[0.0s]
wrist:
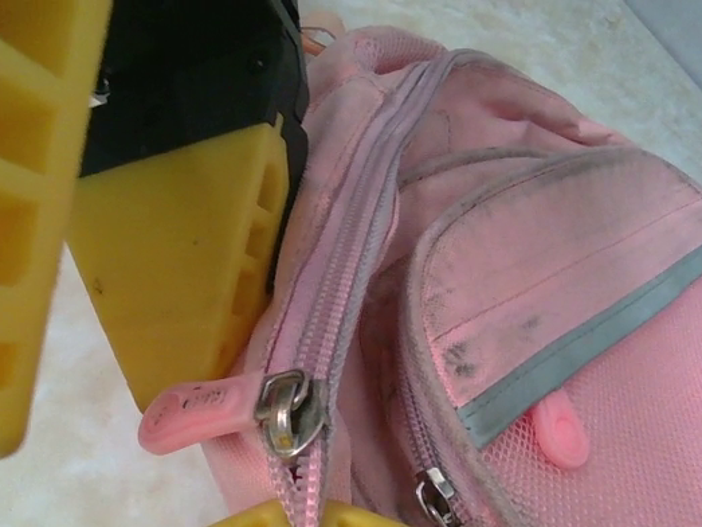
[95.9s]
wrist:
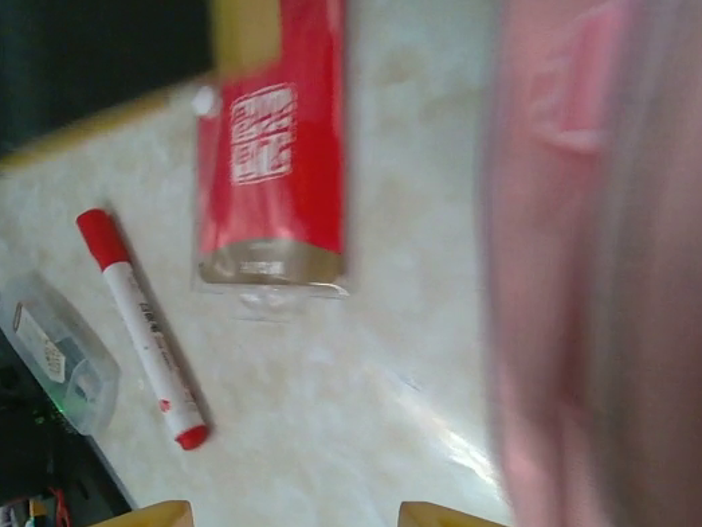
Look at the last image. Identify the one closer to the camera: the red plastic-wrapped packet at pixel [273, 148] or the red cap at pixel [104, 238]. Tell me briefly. That would be the red plastic-wrapped packet.
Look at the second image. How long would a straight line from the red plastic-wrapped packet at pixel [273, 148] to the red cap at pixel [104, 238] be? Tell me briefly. Roughly 12.1cm.
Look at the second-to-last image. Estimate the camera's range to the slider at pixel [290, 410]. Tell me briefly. I'd say 8.0cm.
